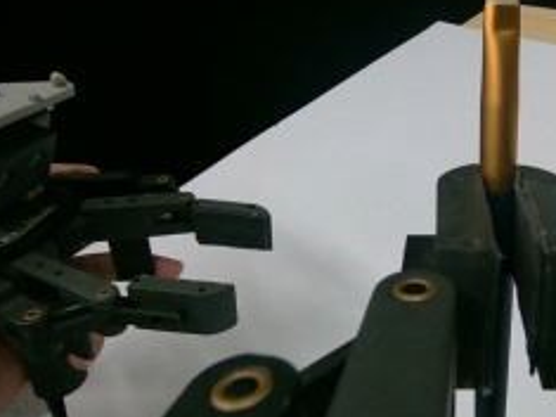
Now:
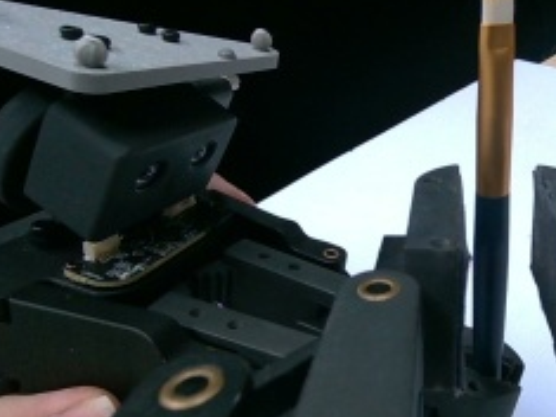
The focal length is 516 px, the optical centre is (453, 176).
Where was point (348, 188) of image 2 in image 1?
[272, 163]
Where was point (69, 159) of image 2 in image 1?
out of view
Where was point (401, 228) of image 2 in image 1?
[318, 200]
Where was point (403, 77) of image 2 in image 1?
[347, 36]
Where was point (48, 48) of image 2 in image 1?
out of view
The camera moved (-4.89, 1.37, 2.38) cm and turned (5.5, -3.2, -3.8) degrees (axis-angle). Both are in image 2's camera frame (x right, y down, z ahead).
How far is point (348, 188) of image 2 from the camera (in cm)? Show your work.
Same point in image 1: (272, 163)
Lens distortion: small
Corrected for the turn = (272, 163) rotated by (-5.5, 3.2, 3.8) degrees = (303, 202)
Shift in x = 303 - 348 = -45 px
Pixels from centre = 303 - 453 = -150 px
Depth = (focal length * move right - pixels from centre * move ahead) / shift = (516 * (-4.89) - (-150) * 2.38) / (-45) = (-2523.24 - (-357)) / (-45) = -2166.24 / (-45) = 48.1 cm
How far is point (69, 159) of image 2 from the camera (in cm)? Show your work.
Same point in image 1: out of view, so can't triangulate
Estimated depth ~ 11.9 cm
